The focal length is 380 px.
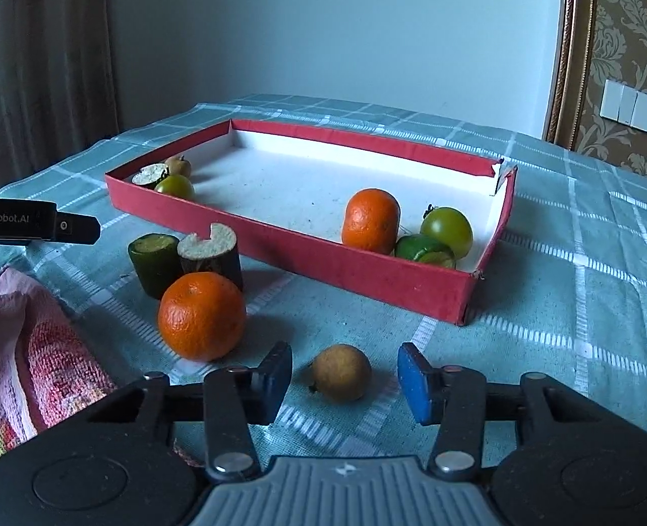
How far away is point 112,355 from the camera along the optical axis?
0.575ft

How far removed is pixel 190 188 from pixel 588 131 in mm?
828

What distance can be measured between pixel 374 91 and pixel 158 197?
28.38 inches

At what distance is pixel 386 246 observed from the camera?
22.4cm

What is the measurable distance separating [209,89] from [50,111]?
496 mm

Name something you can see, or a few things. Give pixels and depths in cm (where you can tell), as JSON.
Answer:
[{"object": "green tomato", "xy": [447, 230], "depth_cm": 22.8}, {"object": "small brown fruit", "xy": [341, 372], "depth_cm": 14.7}, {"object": "pink towel", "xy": [6, 379]}, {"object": "red box", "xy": [349, 263], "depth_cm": 20.7}, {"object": "curtain", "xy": [21, 51]}]

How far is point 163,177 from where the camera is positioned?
0.928ft

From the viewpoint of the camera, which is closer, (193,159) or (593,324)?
(593,324)

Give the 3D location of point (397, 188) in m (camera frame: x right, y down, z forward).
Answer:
(0.067, -0.068, 0.335)

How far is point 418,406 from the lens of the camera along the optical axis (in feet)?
0.316

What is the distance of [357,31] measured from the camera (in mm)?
767

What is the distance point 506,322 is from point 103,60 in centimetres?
125.5

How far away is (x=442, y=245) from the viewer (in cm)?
21.0

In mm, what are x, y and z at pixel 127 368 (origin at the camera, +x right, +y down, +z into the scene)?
(-101, 54, 169)

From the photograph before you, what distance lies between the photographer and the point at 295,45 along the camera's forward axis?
824 millimetres

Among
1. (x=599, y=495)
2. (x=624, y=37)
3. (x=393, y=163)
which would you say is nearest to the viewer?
(x=599, y=495)

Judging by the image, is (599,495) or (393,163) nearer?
(599,495)

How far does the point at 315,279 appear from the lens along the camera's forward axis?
22.7 centimetres
